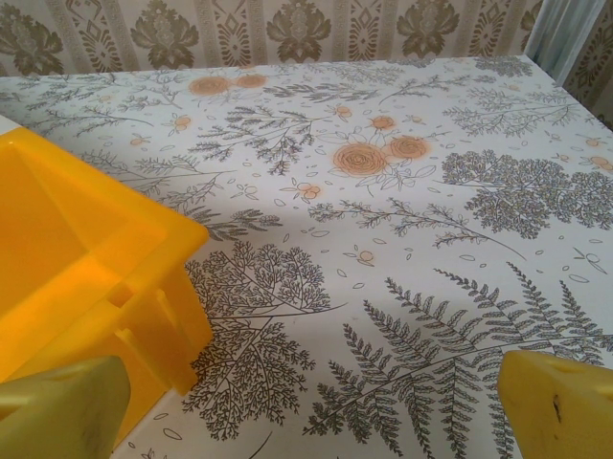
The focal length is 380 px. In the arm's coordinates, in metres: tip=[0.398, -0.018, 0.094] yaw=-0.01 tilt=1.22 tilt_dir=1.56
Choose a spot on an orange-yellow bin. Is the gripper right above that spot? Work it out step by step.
Orange-yellow bin: at (94, 281)
Going straight down, the gripper lands at: (316, 455)
Gap right in the image ≈ -0.121 m
Gap up in the image ≈ 0.086 m
Image right, in the arm's axes = (cos(yaw), sin(yaw)) = (cos(-0.01), sin(-0.01)) = (1.000, -0.010)
Image up, in the arm's axes = (-sin(yaw), cos(yaw)) = (0.010, 1.000)
Move = gap right × image right + gap up × image up = -0.121 × (1.000, -0.010) + 0.086 × (0.010, 1.000) = (-0.120, 0.087) m
Target = tip + move = (0.398, -0.018) + (-0.120, 0.087) = (0.278, 0.069) m
Length of the move = √((-0.120)² + 0.087²) = 0.148 m
Lined up (within 0.02 m)? 0.148 ≥ 0.02, so no
